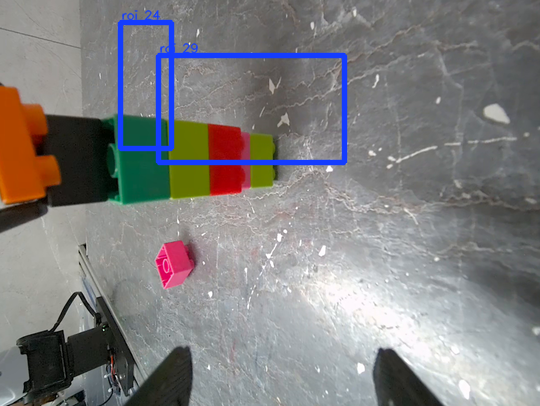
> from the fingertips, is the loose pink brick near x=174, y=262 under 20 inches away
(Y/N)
Y.
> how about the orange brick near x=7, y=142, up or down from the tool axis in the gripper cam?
Move up in the image.
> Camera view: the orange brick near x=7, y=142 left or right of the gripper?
That's left.
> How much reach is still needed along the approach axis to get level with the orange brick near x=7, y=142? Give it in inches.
0.9 inches more.
